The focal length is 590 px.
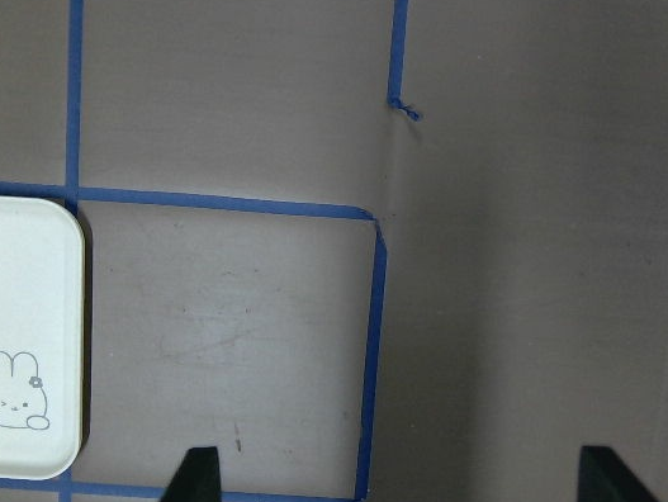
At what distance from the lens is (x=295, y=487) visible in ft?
1.595

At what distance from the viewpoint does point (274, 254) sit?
1.518 ft

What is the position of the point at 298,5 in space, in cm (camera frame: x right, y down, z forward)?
(-2.6, -18.3, 43.9)

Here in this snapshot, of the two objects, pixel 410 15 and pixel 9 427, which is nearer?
pixel 410 15

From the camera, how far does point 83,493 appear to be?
1.613 ft

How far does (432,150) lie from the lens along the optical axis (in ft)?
1.472

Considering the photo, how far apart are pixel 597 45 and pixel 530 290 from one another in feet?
0.637

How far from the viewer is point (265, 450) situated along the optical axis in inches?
19.01

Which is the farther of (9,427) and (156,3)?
(9,427)

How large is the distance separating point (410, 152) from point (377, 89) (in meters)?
0.054

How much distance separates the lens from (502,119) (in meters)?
0.444

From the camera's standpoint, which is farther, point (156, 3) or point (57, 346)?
point (57, 346)

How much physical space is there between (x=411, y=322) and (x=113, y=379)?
242mm

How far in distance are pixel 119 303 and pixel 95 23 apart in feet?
0.699

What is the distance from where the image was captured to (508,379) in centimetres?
46.9

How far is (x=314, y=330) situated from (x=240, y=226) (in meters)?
0.101

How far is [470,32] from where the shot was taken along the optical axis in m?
0.437

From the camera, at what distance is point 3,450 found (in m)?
0.489

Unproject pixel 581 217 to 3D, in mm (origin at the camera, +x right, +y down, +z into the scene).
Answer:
(193, -26, 452)

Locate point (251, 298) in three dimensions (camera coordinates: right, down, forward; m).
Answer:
(-0.065, 0.038, 0.468)

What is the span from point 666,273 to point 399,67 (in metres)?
0.265
